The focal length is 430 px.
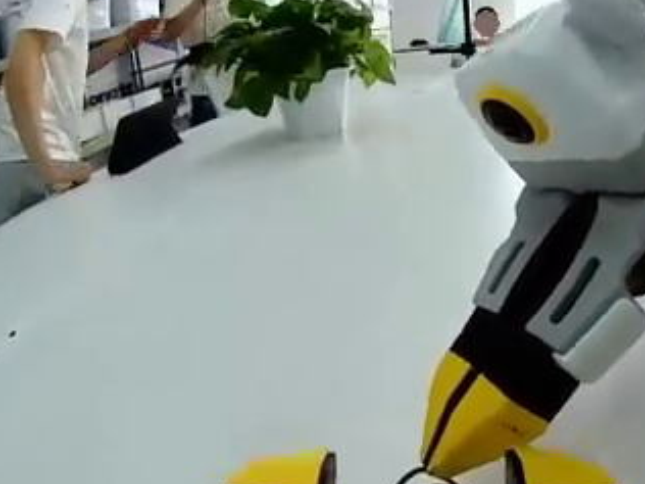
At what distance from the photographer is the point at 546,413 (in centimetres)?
12.6

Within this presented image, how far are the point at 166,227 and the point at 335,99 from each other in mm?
423

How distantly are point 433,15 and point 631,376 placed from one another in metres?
5.725

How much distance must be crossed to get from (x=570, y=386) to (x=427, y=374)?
4.79 inches

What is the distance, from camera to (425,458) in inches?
6.15

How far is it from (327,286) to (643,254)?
25.9 centimetres

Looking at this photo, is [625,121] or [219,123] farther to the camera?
[219,123]

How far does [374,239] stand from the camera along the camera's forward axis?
405 millimetres

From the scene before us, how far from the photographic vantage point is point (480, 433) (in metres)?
0.133

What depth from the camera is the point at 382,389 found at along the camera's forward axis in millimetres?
239

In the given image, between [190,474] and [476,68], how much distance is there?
23.8 cm

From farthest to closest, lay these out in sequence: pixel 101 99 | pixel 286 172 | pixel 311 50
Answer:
1. pixel 101 99
2. pixel 311 50
3. pixel 286 172

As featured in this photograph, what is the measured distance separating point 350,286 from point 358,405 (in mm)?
123

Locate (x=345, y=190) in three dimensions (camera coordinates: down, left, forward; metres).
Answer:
(-0.063, -0.028, 0.533)

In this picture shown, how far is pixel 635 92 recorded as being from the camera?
102 mm

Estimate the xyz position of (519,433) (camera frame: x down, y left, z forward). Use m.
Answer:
(0.068, -0.066, 0.129)

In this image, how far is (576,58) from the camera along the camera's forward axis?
108 millimetres

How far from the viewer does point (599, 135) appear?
111mm

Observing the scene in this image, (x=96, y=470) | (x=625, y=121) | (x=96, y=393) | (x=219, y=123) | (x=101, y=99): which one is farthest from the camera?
(x=101, y=99)

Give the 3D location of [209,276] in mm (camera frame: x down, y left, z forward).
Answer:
(31, 109, 401)

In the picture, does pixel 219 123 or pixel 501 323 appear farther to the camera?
pixel 219 123

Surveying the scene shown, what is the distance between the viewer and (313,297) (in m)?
0.338

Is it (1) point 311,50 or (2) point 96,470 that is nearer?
(2) point 96,470
